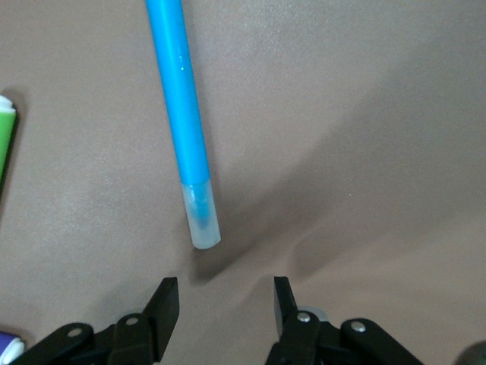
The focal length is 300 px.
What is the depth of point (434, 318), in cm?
18.1
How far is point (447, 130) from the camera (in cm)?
15.6
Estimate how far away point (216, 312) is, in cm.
17.8
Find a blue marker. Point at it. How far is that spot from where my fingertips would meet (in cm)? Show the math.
Where the fingertips would meet: at (225, 290), depth: about 16.4 cm
Blue marker: at (165, 15), depth: about 12.8 cm
Forward = object depth - fingertip depth = 12.8 - 16.4 = -3.6 cm
Right of the fingertips: about -2.4 cm
Down from the fingertips: about -13.4 cm
Total distance = sqrt(forward^2 + right^2 + down^2) = sqrt((-3.6)^2 + (-2.4)^2 + (-13.4)^2) = 14.1 cm
